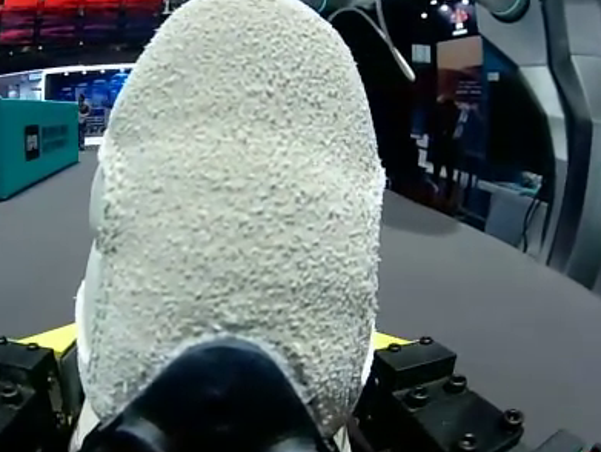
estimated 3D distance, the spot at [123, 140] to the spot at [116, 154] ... 0.3 centimetres.
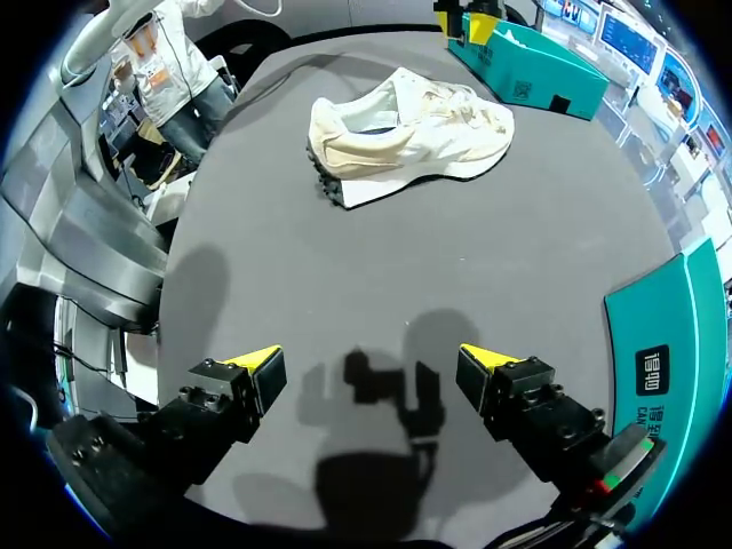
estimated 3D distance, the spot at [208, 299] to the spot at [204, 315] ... 2.2 centimetres.
